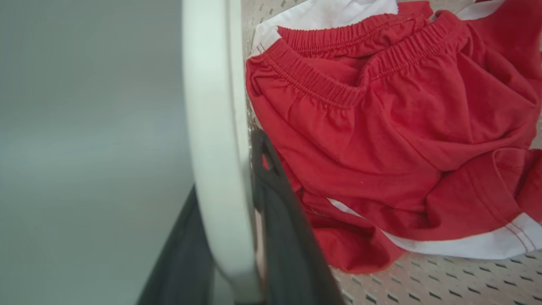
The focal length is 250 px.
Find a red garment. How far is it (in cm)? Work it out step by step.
Position in the image: (395, 97)
Edges: (397, 14), (446, 253)
Apparent size = √((446 − 397)² + (253 − 14)²) = 244 px
Actual size ≈ 16.4 cm
Distance from the camera = focal length × actual size ÷ apparent size = 250 × 16.4 ÷ 244 = 16.8 cm
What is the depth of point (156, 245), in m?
0.208
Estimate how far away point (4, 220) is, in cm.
19.9
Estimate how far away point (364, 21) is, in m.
0.175
